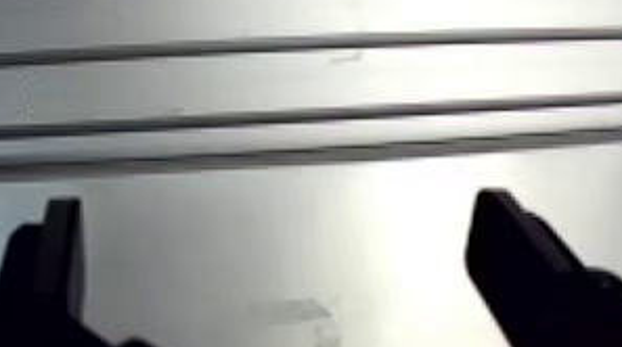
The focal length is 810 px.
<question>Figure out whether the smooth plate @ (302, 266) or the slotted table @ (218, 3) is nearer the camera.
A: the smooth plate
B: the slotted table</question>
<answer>B</answer>
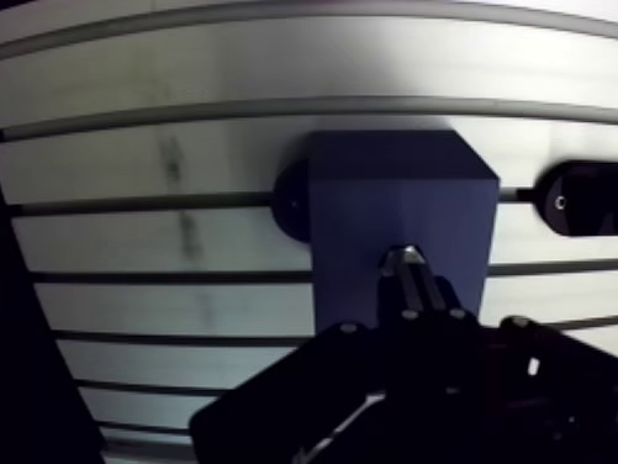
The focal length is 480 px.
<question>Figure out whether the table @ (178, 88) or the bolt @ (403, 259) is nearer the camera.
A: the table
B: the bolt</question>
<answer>B</answer>
